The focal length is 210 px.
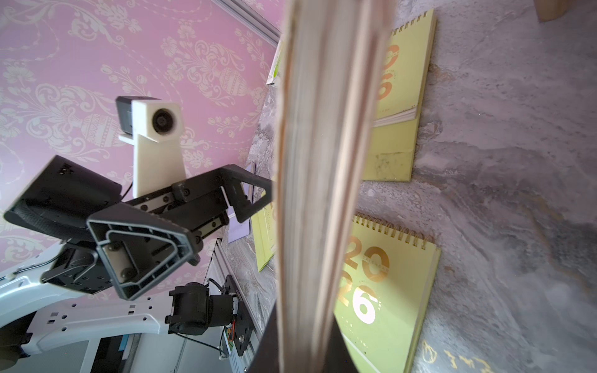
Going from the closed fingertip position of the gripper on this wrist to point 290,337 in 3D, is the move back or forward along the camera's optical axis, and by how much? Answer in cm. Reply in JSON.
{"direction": "back", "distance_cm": 3.3}

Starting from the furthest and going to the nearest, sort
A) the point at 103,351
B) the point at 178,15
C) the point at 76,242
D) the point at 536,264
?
the point at 103,351, the point at 178,15, the point at 76,242, the point at 536,264

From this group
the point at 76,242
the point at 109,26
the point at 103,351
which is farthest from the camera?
the point at 103,351

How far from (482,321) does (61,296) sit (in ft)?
1.489

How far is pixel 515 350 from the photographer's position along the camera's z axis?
157 millimetres

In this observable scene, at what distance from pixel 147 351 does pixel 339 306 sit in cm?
92.0

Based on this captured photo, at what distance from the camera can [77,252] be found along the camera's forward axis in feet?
0.796

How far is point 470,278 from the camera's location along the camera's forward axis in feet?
0.612

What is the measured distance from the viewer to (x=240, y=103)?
750mm

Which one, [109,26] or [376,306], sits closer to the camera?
[376,306]

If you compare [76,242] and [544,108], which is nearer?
[544,108]

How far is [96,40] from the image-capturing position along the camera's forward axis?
0.542m

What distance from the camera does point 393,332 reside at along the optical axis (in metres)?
0.213

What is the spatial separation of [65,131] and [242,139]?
0.462 meters

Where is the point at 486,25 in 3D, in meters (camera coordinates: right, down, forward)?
(0.204, -0.159, 0.226)

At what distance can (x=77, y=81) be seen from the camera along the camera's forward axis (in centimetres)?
53.8

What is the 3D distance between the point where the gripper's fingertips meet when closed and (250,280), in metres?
0.460

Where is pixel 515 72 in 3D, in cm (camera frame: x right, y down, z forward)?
(20.4, -9.7, 19.7)

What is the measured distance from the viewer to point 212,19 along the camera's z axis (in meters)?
0.661

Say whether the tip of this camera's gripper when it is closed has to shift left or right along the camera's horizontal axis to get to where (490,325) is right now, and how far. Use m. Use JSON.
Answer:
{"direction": "right", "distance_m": 0.156}

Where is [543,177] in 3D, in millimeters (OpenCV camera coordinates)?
(195, -4, 166)

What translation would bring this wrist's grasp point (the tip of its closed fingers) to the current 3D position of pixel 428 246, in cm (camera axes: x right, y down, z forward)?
(12.8, 0.8, 11.2)

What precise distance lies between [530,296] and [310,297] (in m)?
0.199

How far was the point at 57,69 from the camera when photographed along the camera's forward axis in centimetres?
51.7

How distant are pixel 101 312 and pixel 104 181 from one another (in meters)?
0.305

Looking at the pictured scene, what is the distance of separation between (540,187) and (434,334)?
0.148m

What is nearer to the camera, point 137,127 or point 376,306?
point 137,127
